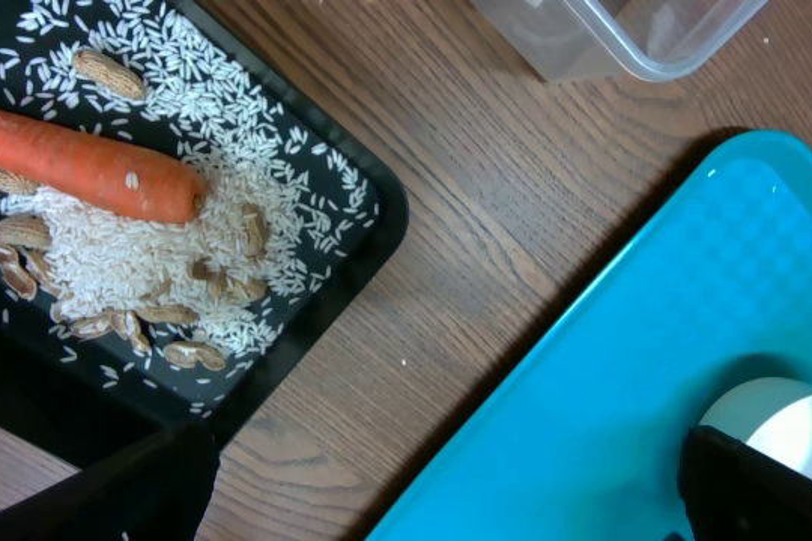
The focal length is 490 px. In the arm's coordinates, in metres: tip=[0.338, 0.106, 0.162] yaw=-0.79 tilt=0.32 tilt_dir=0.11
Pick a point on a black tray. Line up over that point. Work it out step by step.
Black tray: pixel (42, 397)
Spot straight below the gripper: (384, 270)
Offset right in the picture ≈ -0.159 m
Offset up in the picture ≈ -0.052 m
Picture right, in the arm's axes = (cos(yaw), sin(yaw)) = (cos(-0.79), sin(-0.79)) = (0.704, -0.710)
Picture up, in the arm's axes = (-sin(yaw), cos(yaw)) = (0.710, 0.704)
Move = offset right × picture right + offset up × picture up = -0.159 × (0.704, -0.710) + (-0.052) × (0.710, 0.704) = (-0.149, 0.076) m
New position = tip + move = (0.338, 0.106) + (-0.149, 0.076) = (0.189, 0.182) m
Distance to move = √((-0.149)² + 0.076²) = 0.167 m
Lined up to begin with (within 0.02 m)? 0.167 ≥ 0.02, so no
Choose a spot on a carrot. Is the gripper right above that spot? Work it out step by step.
Carrot: pixel (92, 166)
Spot straight below the gripper: (384, 270)
Offset right in the picture ≈ -0.119 m
Offset up in the picture ≈ 0.053 m
Picture right, in the arm's axes = (cos(yaw), sin(yaw)) = (cos(-0.79), sin(-0.79)) = (0.704, -0.710)
Picture up, in the arm's axes = (-sin(yaw), cos(yaw)) = (0.710, 0.704)
Move = offset right × picture right + offset up × picture up = -0.119 × (0.704, -0.710) + 0.053 × (0.710, 0.704) = (-0.046, 0.122) m
New position = tip + move = (0.338, 0.106) + (-0.046, 0.122) = (0.292, 0.228) m
Distance to move = √((-0.046)² + 0.122²) = 0.130 m
Lined up (within 0.02 m)? 0.130 ≥ 0.02, so no
